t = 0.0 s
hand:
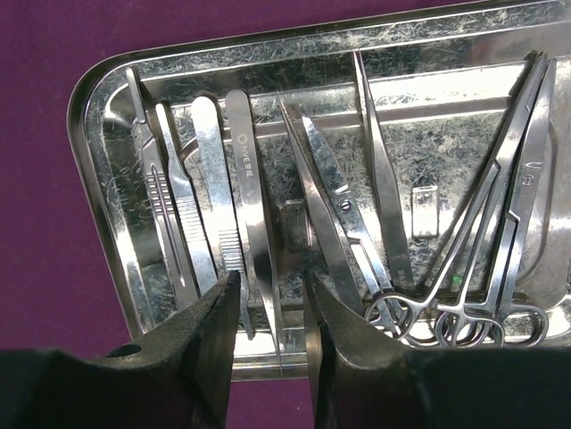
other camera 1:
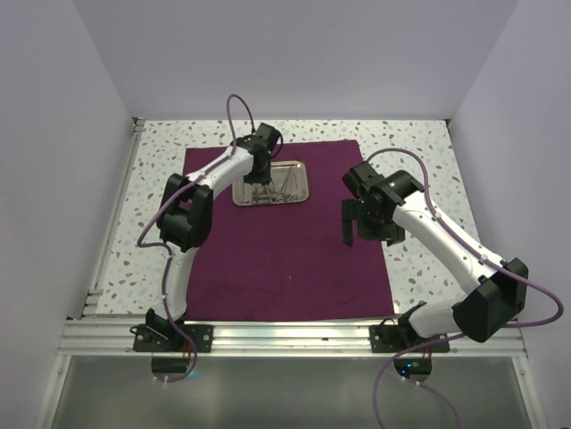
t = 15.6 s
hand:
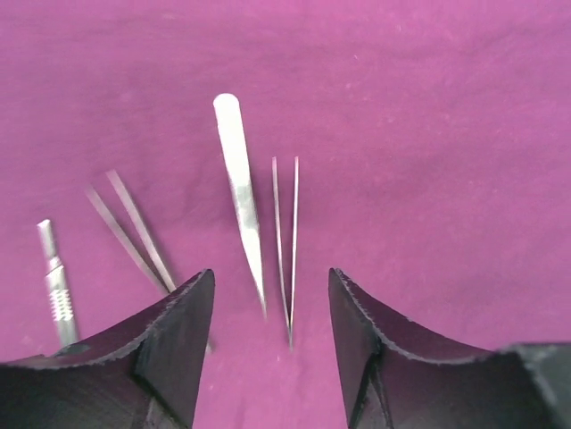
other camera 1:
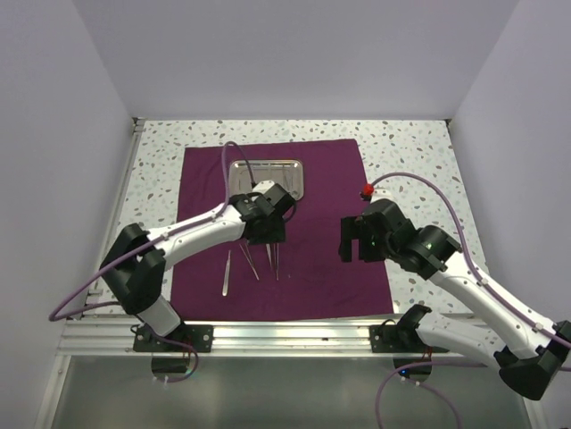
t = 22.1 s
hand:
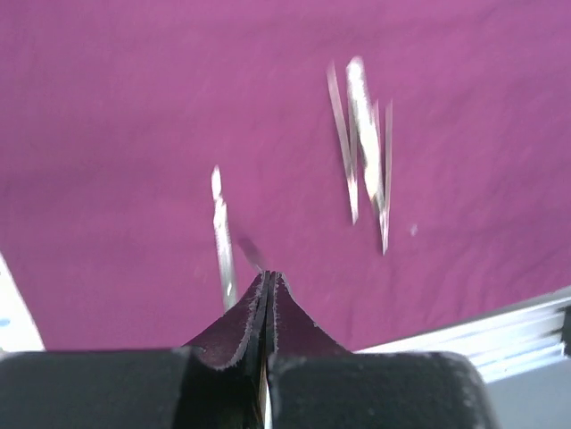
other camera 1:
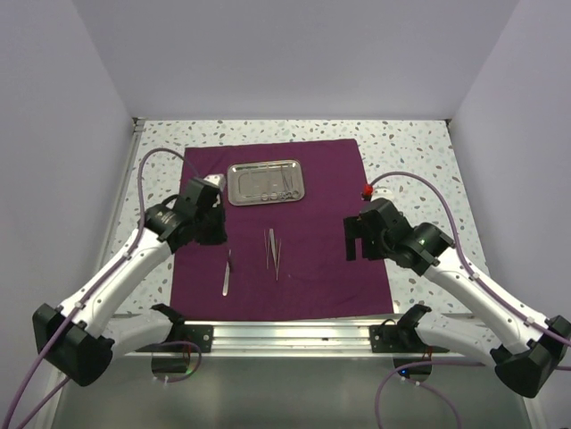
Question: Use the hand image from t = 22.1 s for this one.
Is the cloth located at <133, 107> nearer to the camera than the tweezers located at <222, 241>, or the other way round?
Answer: The cloth.

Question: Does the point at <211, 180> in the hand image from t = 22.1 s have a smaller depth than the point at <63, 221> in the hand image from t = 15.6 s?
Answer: No.

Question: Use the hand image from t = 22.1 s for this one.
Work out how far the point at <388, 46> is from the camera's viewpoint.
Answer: Approx. 27.3 cm.

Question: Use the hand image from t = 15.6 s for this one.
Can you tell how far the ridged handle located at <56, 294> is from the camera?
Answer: Approx. 20.9 cm.

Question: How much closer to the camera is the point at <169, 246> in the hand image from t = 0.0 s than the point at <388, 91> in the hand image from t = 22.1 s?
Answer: 11.0 cm.

